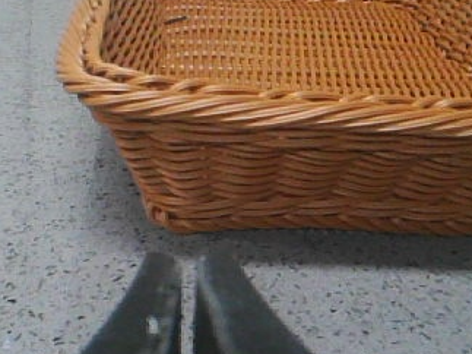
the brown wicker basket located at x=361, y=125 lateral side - Right.
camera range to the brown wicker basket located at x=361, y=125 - 21cm.
